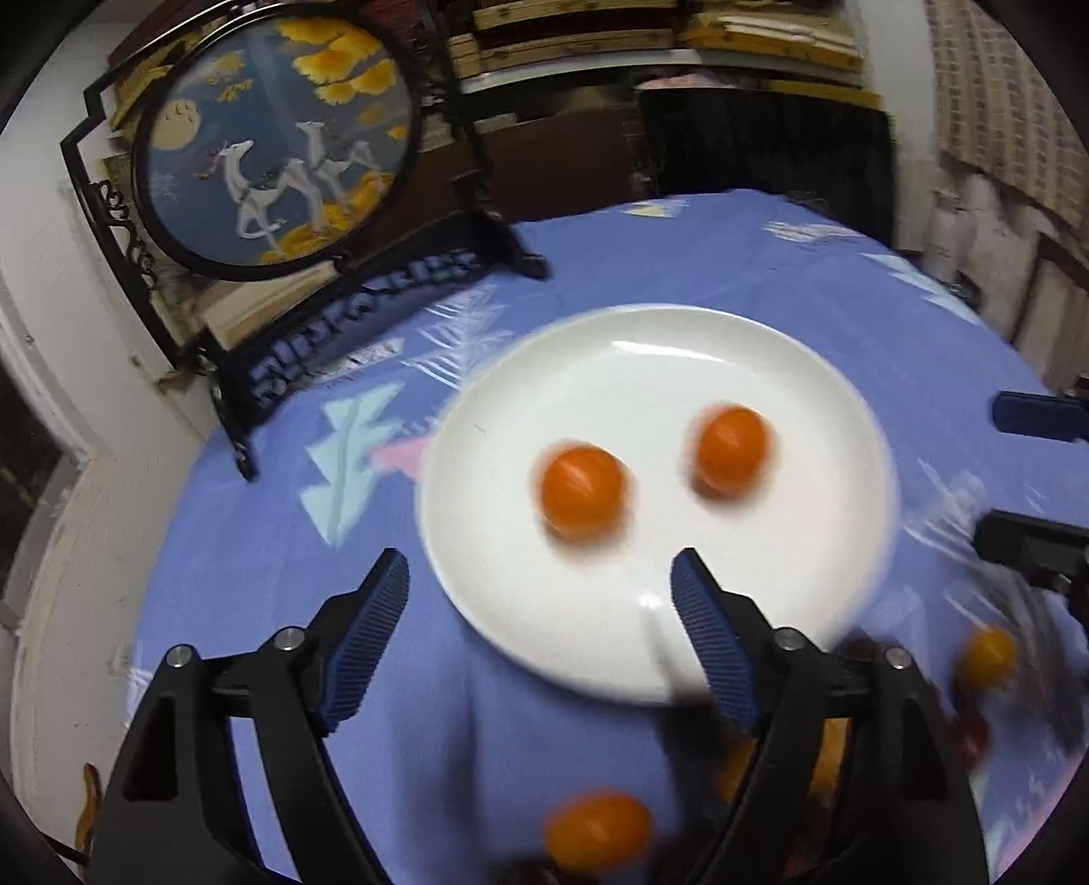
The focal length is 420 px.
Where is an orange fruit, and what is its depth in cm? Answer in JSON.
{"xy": [584, 483], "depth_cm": 18.4}
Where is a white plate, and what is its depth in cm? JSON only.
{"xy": [625, 379], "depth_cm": 28.3}
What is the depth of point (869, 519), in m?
0.15
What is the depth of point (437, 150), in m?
0.89
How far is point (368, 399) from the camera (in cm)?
35.5
